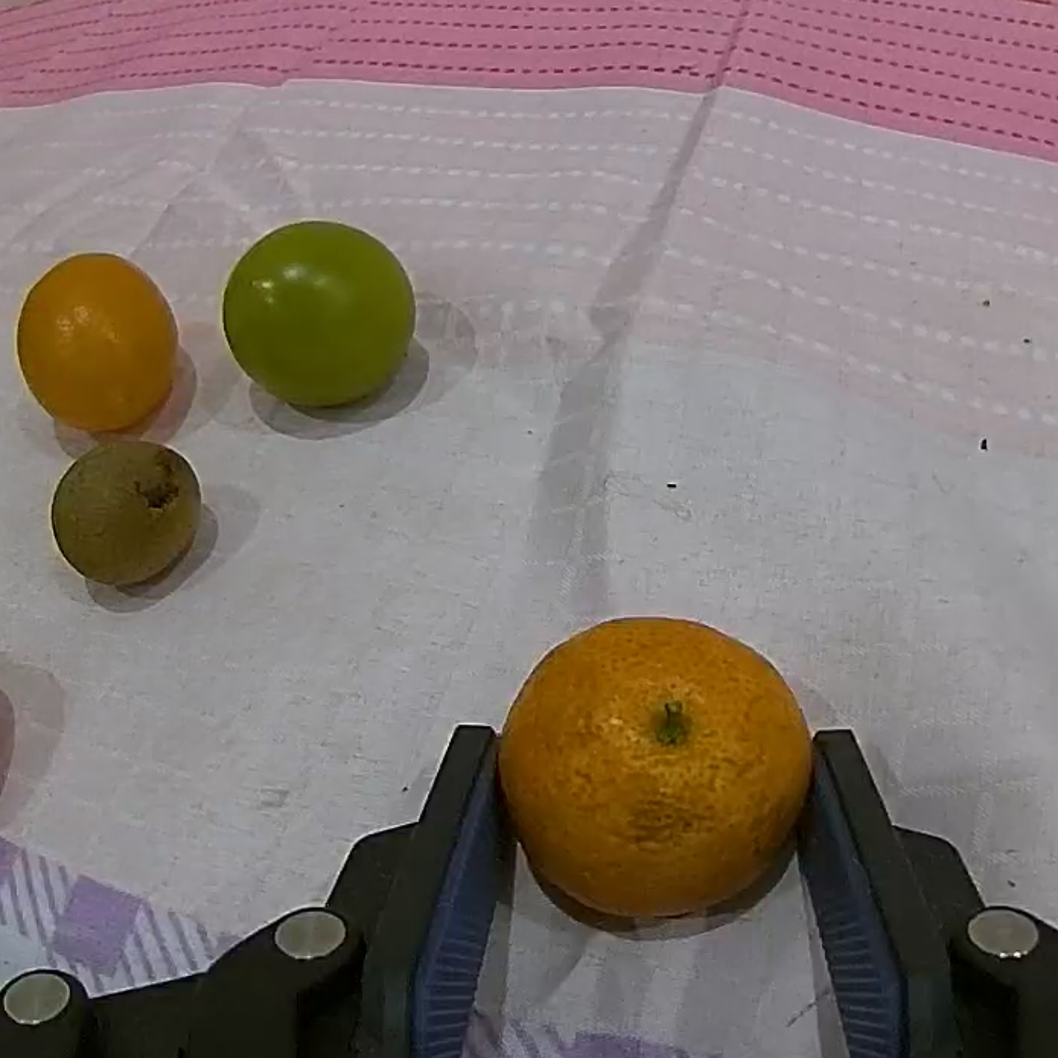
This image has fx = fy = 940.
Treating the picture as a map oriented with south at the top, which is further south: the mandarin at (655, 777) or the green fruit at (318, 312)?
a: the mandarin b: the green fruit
b
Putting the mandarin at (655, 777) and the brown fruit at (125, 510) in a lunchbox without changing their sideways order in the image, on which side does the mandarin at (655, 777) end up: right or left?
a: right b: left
a
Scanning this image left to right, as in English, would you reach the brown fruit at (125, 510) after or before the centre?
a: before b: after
a
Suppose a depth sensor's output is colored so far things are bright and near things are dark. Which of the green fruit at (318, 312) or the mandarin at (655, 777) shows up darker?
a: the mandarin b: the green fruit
a
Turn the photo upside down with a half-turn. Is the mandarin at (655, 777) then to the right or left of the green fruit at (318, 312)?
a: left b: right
a
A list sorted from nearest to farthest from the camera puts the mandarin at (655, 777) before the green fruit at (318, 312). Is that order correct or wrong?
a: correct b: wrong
a
